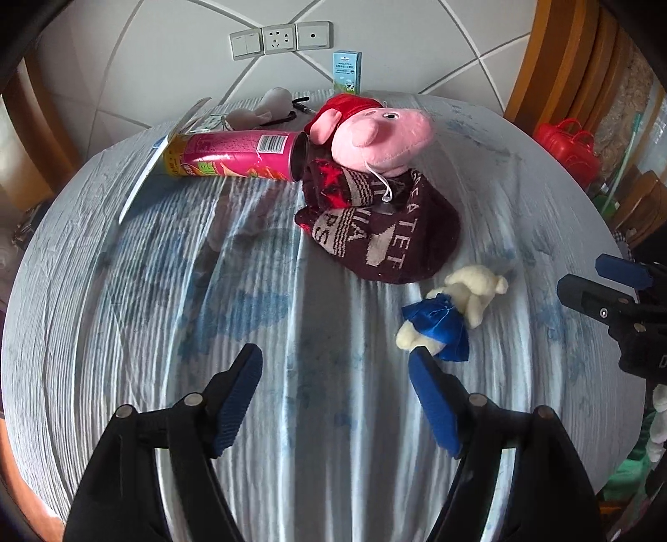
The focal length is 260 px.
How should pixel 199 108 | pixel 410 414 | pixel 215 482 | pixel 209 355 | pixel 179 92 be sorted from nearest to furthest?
1. pixel 215 482
2. pixel 410 414
3. pixel 209 355
4. pixel 199 108
5. pixel 179 92

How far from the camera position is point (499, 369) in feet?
0.669

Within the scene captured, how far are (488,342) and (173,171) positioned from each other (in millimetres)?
462

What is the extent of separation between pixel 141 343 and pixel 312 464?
0.693 feet

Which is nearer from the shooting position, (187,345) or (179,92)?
(187,345)

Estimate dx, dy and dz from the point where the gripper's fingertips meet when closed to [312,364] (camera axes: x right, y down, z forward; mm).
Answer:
(-17, 35, 81)

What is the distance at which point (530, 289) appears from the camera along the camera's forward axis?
244 millimetres

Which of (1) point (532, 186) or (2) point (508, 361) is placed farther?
(1) point (532, 186)

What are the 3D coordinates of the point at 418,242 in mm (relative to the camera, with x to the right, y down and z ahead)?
(78, -36, 223)

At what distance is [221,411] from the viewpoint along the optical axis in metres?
0.070

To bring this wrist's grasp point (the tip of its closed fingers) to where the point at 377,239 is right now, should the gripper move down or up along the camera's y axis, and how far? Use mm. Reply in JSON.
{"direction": "up", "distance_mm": 76}

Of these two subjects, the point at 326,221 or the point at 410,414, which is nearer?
the point at 410,414

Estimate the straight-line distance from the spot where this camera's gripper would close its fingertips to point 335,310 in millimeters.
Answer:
104

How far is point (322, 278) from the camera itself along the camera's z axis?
0.248 meters

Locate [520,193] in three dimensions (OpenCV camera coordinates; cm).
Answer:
(31.5, -14.9, 32.7)

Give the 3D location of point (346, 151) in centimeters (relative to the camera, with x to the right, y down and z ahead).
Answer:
(1.3, -13.6, 24.1)

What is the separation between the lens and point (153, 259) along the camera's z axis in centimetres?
26.1

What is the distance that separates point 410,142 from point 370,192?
2.66 inches

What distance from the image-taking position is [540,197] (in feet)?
1.078

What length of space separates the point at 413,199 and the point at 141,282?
32.0cm

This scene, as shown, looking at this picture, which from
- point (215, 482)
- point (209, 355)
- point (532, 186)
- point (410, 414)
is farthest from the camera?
point (532, 186)

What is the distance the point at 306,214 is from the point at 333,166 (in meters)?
0.061

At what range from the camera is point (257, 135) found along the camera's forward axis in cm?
26.7

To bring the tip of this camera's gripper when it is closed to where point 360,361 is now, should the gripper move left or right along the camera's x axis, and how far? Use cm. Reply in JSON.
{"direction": "right", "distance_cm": 2.4}

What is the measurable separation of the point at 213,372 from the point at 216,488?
0.606 feet

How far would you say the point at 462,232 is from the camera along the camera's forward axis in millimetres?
279

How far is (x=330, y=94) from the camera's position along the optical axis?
47.3 centimetres
